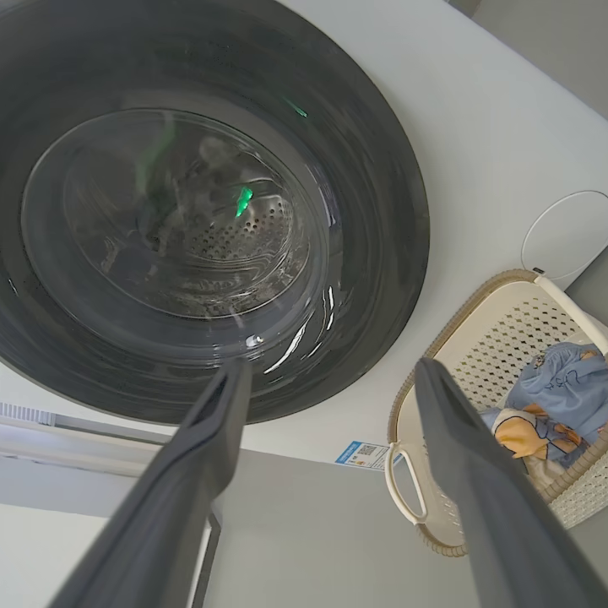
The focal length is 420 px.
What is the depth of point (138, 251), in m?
0.451
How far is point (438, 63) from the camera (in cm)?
33.3
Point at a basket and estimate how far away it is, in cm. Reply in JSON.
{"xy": [520, 315], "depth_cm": 47.4}
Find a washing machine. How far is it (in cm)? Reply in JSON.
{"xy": [122, 192], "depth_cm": 40.3}
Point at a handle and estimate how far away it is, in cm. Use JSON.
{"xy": [411, 516], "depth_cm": 45.0}
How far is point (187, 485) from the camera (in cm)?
7.3
